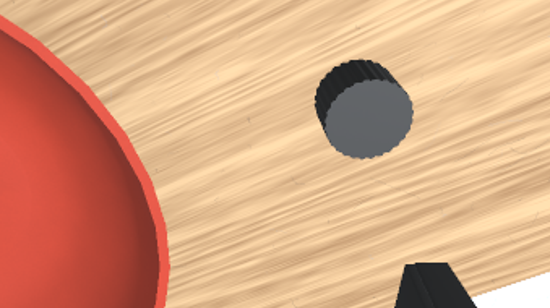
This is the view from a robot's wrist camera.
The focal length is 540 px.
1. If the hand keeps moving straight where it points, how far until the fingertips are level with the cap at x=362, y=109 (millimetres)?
72 mm.
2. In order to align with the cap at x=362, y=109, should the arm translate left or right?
Right.
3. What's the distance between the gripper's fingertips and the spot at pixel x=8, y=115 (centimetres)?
10.1 cm.
